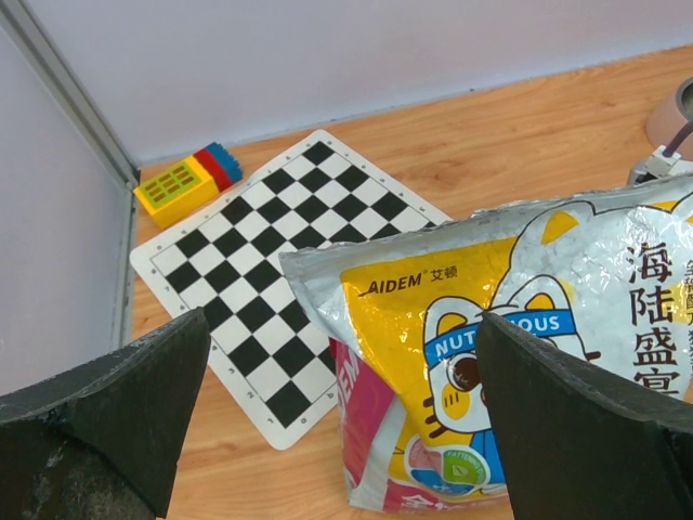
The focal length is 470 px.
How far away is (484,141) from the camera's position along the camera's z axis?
0.674m

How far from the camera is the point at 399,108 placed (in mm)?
733

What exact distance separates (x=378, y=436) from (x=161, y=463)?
232mm

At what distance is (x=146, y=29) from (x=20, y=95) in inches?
6.70

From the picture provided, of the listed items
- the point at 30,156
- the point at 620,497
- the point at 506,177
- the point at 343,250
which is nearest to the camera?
the point at 620,497

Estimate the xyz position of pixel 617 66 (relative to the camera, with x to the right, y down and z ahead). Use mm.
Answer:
(426, -304, 733)

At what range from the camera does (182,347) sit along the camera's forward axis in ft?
0.410

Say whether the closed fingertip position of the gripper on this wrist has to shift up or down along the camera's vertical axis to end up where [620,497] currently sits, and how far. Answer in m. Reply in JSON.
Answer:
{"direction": "down", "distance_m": 0.018}

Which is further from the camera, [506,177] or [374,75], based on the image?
[374,75]

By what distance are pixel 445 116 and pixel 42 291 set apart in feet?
1.896

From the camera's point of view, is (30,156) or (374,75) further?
(374,75)

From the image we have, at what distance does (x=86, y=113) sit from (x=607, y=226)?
25.94 inches

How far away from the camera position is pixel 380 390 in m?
0.300

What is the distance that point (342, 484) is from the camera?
0.442m

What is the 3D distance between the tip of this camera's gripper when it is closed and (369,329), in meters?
0.129

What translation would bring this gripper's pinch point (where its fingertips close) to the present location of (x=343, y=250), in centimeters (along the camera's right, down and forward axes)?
(0.0, -2.4, 11.6)

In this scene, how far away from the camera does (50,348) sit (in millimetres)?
479

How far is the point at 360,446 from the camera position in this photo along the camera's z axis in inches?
13.76

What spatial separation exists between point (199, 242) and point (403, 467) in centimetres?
41.6

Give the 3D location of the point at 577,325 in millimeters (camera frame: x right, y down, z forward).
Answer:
(147, 42, 296)

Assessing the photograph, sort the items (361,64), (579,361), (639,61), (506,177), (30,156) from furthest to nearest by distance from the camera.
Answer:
(639,61), (361,64), (506,177), (30,156), (579,361)

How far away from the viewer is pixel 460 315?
0.290 meters

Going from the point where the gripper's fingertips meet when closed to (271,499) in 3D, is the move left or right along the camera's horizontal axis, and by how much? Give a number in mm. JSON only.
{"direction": "left", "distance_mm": 70}

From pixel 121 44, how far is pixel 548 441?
68.0 cm

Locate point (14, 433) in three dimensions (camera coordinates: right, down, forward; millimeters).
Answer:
(-44, 23, 61)

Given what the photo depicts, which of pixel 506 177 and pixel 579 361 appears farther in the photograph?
pixel 506 177

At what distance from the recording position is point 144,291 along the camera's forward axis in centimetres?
59.1
